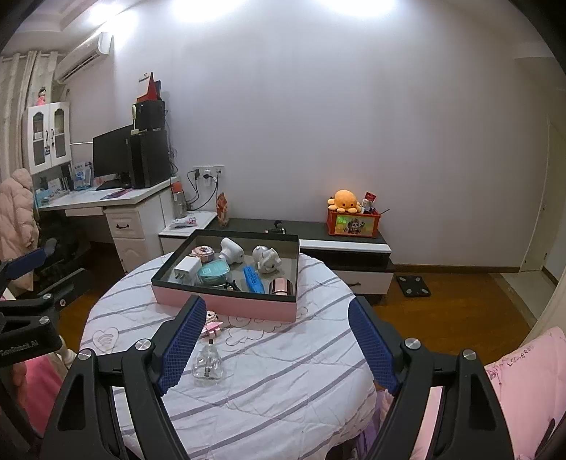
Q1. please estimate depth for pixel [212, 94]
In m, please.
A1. ~1.285 m

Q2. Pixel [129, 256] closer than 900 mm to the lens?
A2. No

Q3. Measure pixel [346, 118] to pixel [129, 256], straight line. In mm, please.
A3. ~1699 mm

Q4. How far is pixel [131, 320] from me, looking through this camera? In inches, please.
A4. ~13.1 in

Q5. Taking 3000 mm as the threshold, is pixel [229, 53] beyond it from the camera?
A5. No

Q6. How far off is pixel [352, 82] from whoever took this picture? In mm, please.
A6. ~1203 mm

